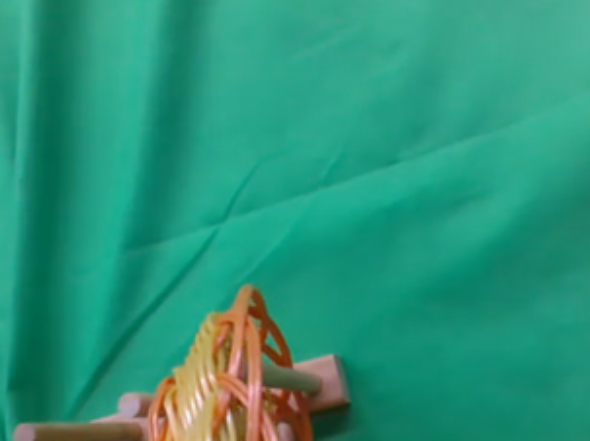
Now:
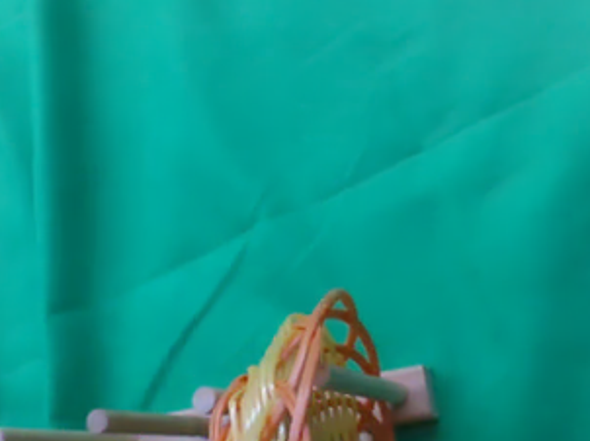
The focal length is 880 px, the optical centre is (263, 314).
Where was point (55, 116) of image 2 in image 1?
[47, 74]
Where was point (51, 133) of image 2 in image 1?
[42, 92]
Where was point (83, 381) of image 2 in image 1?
[52, 345]
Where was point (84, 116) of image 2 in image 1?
[78, 79]
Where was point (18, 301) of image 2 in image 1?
out of view
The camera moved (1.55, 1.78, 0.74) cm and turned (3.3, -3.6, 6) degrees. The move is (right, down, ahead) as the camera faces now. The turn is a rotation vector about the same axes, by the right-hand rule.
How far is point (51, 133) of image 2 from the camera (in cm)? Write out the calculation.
Same point in image 1: (42, 92)
Lens distortion: small
With the camera's turn undone = (42, 92) rotated by (-3.3, 3.6, -6) degrees = (83, 169)
Shift in y = 169 - 133 = 36 px
Pixels from centre = 169 - 314 = -145 px
Depth = (focal length × move down - pixels from centre × move ahead) / shift = (880 × 1.78 - (-145) × 0.74) / 36 = (1566.4 - (-107.3)) / 36 = 1673.7 / 36 = 46.5 cm
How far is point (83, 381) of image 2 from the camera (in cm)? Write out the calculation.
Same point in image 1: (52, 345)
Lens distortion: small
With the camera's turn undone = (52, 345) rotated by (-3.3, 3.6, -6) degrees = (116, 414)
Shift in x = 116 - 83 = 33 px
Pixels from centre = 116 - 263 = -147 px
Depth = (focal length × move right - pixels from centre × move ahead) / shift = (880 × 1.55 - (-147) × 0.74) / 33 = (1364 - (-108.78)) / 33 = 1472.78 / 33 = 44.6 cm
